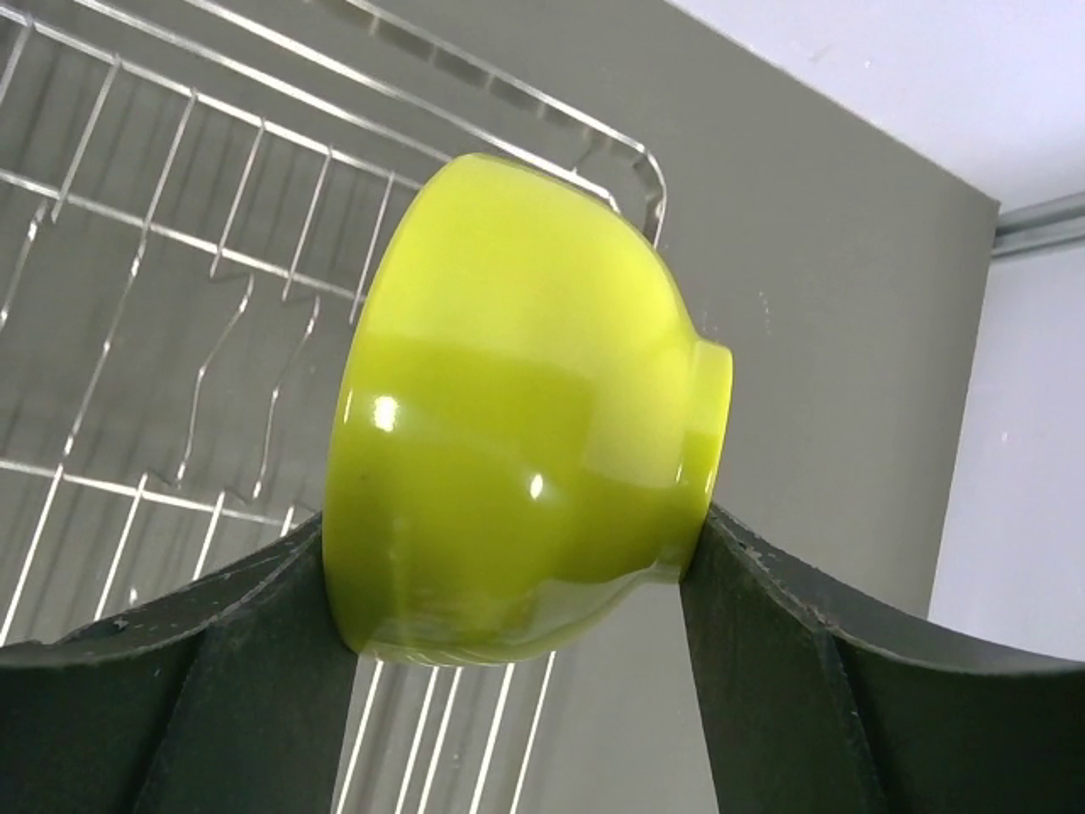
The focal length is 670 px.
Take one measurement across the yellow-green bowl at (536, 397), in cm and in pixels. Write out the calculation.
Actual size ≈ 6.4 cm
Edges: (343, 387), (716, 468)
Size in the image = sqrt((716 - 343)^2 + (468 - 387)^2) = 382 px
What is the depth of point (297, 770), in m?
0.09
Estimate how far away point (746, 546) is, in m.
0.11
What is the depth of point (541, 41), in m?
0.37
